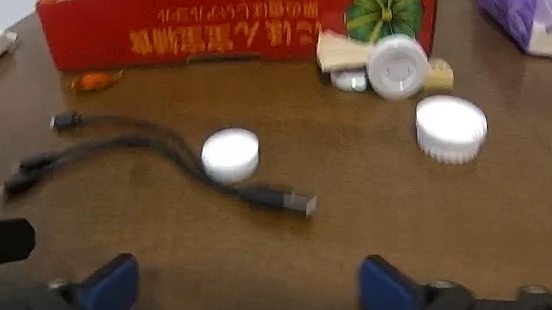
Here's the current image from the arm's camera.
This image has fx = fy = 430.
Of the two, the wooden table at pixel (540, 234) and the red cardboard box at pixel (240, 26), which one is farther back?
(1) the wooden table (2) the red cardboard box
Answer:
(2) the red cardboard box
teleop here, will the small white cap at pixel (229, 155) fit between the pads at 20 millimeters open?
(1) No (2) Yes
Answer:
(1) No
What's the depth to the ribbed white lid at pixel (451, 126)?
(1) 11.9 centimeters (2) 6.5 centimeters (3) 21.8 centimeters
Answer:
(3) 21.8 centimeters
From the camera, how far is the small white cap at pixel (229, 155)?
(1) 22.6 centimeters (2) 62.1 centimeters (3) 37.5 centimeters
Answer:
(1) 22.6 centimeters
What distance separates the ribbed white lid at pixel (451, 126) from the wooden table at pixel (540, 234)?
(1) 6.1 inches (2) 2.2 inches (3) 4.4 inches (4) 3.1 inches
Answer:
(4) 3.1 inches
